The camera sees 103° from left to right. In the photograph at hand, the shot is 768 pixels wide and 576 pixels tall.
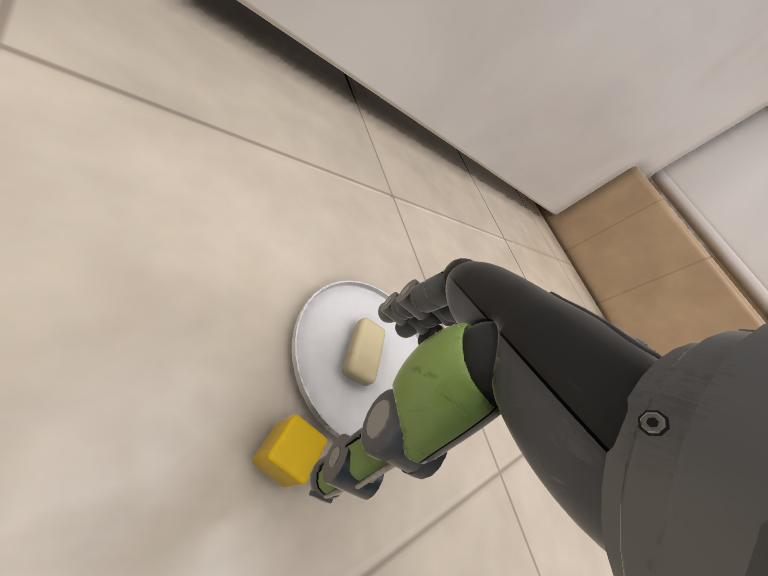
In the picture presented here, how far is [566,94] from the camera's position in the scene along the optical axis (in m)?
0.67

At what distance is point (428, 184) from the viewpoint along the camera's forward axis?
61.2 cm

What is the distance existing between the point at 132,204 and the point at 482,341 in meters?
0.26

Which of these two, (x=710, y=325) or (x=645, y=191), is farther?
(x=645, y=191)

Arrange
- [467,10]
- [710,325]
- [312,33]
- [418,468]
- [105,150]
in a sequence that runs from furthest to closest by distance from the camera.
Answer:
[710,325], [467,10], [312,33], [105,150], [418,468]

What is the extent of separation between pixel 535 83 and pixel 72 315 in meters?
0.78

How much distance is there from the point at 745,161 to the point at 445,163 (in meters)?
1.01

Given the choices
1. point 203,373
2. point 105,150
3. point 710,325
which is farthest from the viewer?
point 710,325

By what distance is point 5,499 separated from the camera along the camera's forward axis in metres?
0.13

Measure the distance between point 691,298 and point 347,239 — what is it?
1106 millimetres

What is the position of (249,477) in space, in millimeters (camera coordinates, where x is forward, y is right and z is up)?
(188, -83, -117)

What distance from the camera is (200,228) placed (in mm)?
247

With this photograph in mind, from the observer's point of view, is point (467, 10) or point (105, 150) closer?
point (105, 150)

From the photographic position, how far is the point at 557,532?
1.153 feet

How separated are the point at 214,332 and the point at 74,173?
0.14m

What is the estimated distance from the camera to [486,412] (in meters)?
0.09

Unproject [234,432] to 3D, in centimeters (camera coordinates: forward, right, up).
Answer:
(19.5, -9.6, -9.2)

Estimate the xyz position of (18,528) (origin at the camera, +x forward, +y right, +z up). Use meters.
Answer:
(0.128, -0.154, -0.101)

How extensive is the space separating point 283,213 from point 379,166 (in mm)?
251

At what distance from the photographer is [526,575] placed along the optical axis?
11.49 inches

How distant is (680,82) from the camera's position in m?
0.73

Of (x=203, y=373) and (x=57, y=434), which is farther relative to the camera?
(x=203, y=373)

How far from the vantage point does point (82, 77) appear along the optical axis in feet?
0.80
